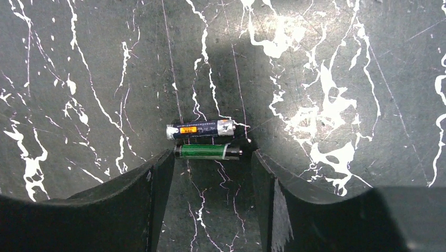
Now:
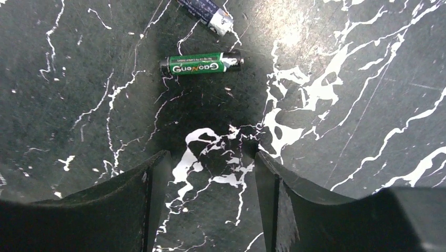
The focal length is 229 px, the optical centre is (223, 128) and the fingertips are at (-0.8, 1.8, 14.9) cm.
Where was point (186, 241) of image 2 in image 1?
out of view
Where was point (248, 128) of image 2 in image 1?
[306, 173]
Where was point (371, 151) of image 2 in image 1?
[435, 111]
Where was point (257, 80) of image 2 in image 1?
[281, 138]
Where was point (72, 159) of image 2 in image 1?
out of view
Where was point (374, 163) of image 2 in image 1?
out of view
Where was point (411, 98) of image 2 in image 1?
[422, 47]
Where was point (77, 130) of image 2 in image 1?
out of view
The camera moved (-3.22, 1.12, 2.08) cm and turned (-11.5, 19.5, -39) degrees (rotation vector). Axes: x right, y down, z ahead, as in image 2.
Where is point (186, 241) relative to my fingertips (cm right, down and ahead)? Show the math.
Same point in image 1: out of view, so can't triangulate
Estimated depth ≈ 19.5 cm
Right of the camera ≈ -3.2 cm
Down from the camera ≈ 9.8 cm
From the fingertips = (right, down, depth) - fingertips = (-3.2, 9.8, 19.5) - (-0.8, 1.8, 14.9) = (-2.4, 8.0, 4.6) cm
Between the fingers? no
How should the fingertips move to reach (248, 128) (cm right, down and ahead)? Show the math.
Same point in image 1: (306, 173)
Lens distortion: small
Without the rotation = (306, 173) rotated by (11.5, -19.5, 39) degrees = (201, 143)
Shift in x = 201 - 248 = -47 px
Pixels from centre = 201 - 223 = -22 px
Depth = (focal length * move right - pixels from centre * move ahead) / shift = (229 * (-3.22) - (-22) * 2.08) / (-47) = (-737.38 - (-45.76)) / (-47) = -691.62 / (-47) = 14.7 cm
Right of the camera = (x - centre x) * depth / focal length = (248 - 223) * 14.7 / 229 = 1.6 cm
Down from the camera = (y - centre y) * depth / focal length = (128 - 128) * 14.7 / 229 = 0.0 cm
From the fingertips = (right, down, depth) - fingertips = (1.6, 0.0, 14.7) - (-0.8, 1.8, 14.9) = (2.4, -1.8, -0.2) cm
Between the fingers? maybe
